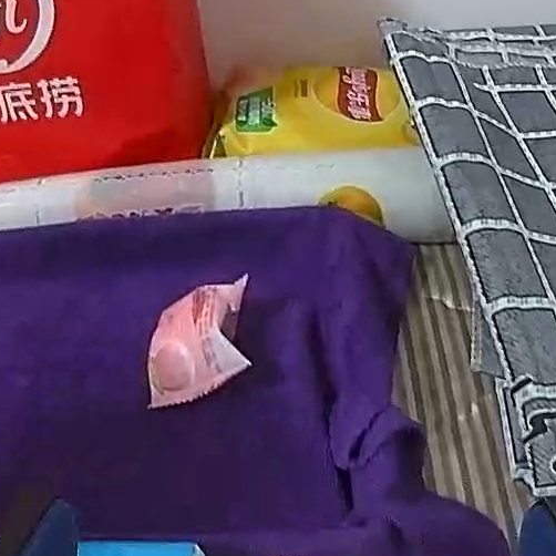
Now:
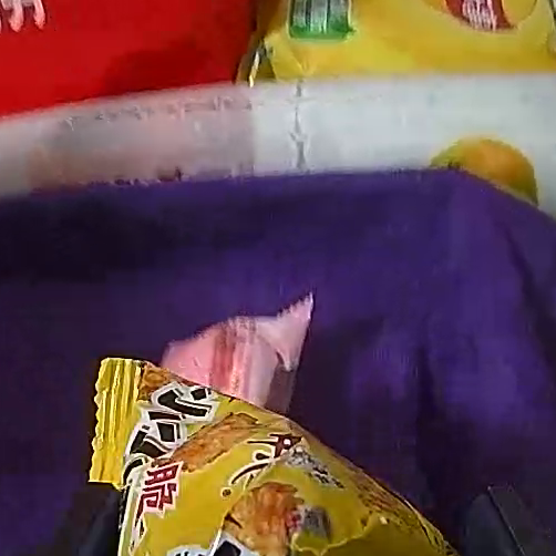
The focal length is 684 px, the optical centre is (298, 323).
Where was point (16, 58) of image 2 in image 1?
[59, 136]
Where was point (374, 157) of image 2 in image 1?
[284, 200]
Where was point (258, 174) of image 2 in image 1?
[216, 210]
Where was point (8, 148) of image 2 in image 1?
[60, 193]
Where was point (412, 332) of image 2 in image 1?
[305, 296]
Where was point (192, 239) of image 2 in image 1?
[176, 249]
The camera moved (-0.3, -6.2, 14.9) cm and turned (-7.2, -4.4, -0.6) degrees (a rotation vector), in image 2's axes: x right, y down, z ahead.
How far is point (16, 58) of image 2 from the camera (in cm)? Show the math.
In image 1: (59, 136)
Lens distortion: too large to triangulate
Depth by eye ≈ 25.0 cm
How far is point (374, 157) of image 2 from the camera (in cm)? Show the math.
In image 1: (284, 200)
Lens distortion: small
With the camera's turn undone = (284, 200) rotated by (7.2, 4.4, 0.6) degrees = (339, 109)
Parallax in y = 109 - 157 = -48 px
Pixels from centre = 109 - 323 = -214 px
Depth = (focal length × move down - pixels from centre × move ahead) / parallax = (684 × (-6.2) - (-214) × 14.9) / (-48) = (-4240.8 - (-3188.6)) / (-48) = -1052.2 / (-48) = 21.9 cm
